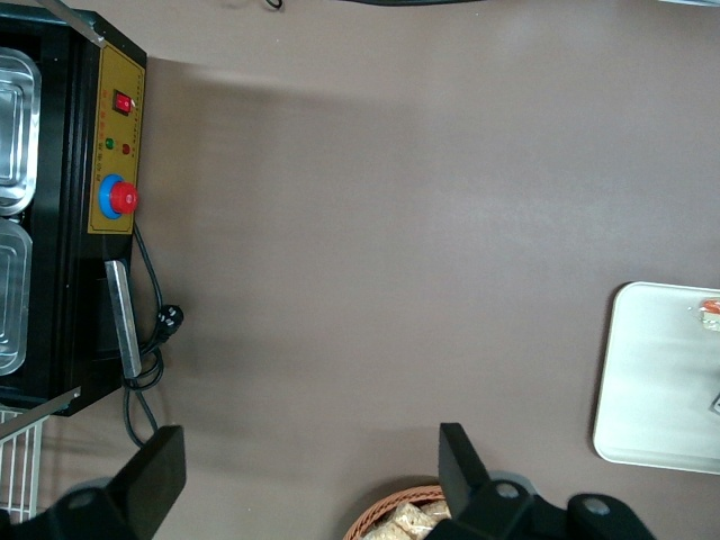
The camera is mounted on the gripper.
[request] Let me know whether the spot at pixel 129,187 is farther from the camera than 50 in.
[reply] nope
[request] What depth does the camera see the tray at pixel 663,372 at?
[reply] 23.5 in
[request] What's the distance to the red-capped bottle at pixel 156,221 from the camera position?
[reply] not in view
